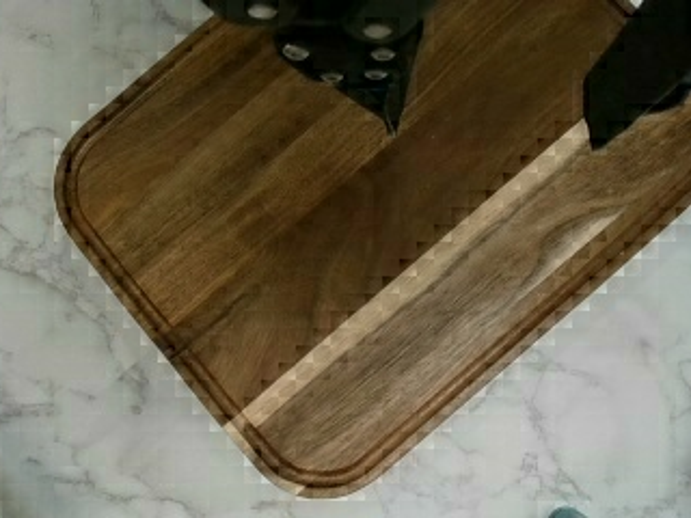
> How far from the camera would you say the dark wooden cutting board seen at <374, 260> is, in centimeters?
approx. 44.2 cm
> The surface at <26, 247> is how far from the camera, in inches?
approx. 18.9 in
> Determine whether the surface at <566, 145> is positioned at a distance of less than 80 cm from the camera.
yep
